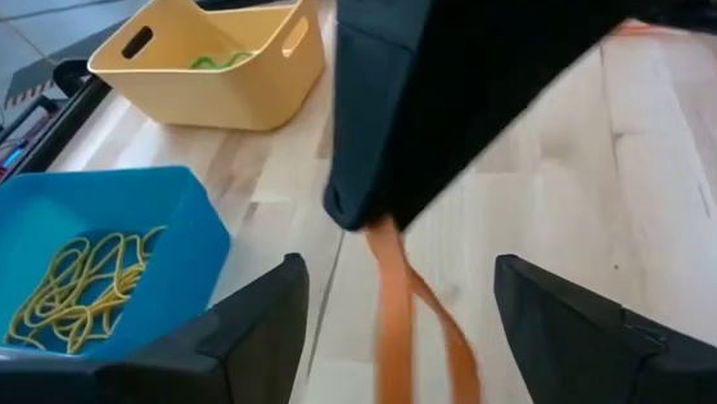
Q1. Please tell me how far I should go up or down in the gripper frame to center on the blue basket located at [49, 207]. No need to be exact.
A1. down by 7 cm

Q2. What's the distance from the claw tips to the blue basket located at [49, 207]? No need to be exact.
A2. 35 cm

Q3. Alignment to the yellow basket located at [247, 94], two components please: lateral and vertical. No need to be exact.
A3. left by 11 cm, up by 2 cm

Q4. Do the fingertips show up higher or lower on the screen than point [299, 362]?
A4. higher

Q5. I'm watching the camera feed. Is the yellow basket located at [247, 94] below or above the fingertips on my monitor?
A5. above

